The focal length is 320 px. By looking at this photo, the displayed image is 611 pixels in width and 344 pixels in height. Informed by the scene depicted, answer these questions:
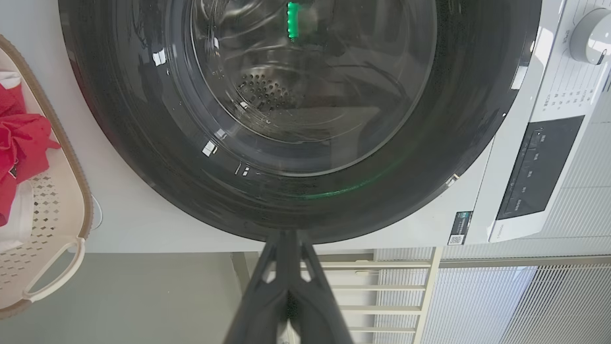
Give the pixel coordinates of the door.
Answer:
[130,121]

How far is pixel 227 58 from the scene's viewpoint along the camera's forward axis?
41.8cm

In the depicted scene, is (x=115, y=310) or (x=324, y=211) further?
(x=115, y=310)

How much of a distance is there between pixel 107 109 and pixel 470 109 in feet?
1.392

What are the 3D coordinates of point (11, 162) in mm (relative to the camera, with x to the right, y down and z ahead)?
(-317, -12, 321)

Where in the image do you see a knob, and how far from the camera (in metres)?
[597,37], 0.371 metres

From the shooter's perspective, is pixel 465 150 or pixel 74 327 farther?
pixel 74 327

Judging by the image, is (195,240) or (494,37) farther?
(195,240)

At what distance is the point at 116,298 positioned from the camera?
2.302ft

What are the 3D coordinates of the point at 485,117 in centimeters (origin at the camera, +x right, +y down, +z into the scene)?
(20.7, -6.2, 38.4)

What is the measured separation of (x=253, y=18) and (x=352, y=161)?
223 mm

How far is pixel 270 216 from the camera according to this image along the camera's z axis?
46.1cm

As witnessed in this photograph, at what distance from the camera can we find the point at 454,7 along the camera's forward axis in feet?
1.193

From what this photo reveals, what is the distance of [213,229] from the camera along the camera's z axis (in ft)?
1.566

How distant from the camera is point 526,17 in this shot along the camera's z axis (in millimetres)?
338

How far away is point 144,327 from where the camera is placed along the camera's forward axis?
81.8cm

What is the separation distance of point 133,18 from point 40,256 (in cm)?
34.9

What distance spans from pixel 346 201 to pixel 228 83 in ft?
0.748

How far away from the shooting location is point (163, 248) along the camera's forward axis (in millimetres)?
498
